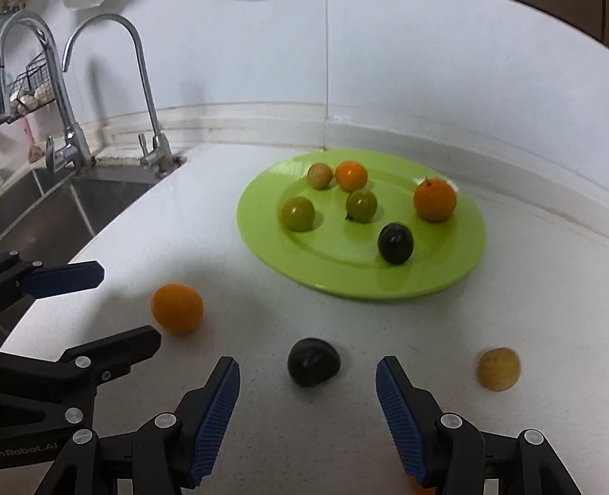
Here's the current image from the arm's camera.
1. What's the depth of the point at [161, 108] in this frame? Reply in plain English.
From where the picture was taken, the point at [161, 108] is about 45.2 centimeters away.
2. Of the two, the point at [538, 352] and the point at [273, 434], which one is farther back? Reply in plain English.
Of the point at [538, 352] and the point at [273, 434], the camera is farther from the point at [538, 352].
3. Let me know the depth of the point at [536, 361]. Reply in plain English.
The z-distance from the camera to the point at [536, 361] is 15.1 centimeters.
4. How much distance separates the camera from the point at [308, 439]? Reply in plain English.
The estimated depth of the point at [308, 439] from the camera is 13.1 centimeters.
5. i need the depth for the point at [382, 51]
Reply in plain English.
As far as I can tell, the point at [382, 51] is 28.7 centimeters from the camera.
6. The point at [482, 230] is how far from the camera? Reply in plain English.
From where the picture was taken, the point at [482, 230] is about 22.5 centimeters away.
